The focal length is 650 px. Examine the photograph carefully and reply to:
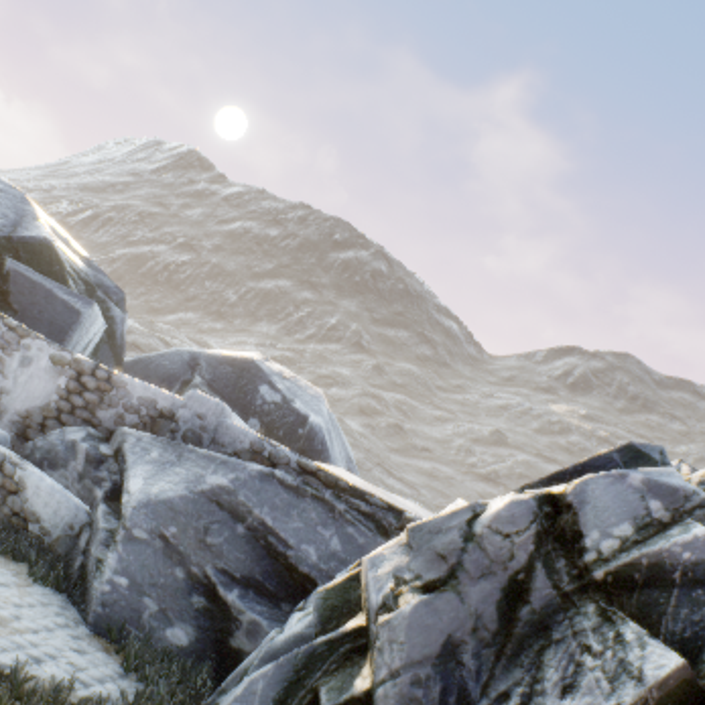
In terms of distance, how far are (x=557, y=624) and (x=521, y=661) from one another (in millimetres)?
416

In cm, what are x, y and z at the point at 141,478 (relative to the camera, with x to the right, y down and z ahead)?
(-307, 178, 924)

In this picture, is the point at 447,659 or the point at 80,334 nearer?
the point at 447,659

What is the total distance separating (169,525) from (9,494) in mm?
3200

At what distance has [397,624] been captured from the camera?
5.89 metres

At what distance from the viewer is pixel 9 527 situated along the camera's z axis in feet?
30.9

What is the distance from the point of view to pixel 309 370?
66979 millimetres

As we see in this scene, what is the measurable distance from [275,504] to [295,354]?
63317mm

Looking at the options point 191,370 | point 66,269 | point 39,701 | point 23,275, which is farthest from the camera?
point 191,370

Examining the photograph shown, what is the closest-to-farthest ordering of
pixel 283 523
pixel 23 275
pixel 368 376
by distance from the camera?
pixel 283 523 → pixel 23 275 → pixel 368 376

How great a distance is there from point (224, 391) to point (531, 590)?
16027 mm

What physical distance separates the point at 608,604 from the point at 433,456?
52870 mm

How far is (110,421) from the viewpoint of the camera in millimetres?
11023

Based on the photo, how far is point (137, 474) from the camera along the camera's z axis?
9.34 m

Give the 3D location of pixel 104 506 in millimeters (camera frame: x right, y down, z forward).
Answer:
(-3640, 2217, 9339)

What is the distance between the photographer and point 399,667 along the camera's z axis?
18.5 ft

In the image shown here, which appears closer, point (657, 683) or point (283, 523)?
point (657, 683)

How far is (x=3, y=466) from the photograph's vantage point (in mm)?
10176

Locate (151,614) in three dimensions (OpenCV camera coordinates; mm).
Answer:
(-2578, 3250, 8321)

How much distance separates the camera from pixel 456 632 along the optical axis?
5.76 meters

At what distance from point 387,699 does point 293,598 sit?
3.79 m

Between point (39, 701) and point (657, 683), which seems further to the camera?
point (39, 701)

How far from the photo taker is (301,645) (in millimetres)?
7139
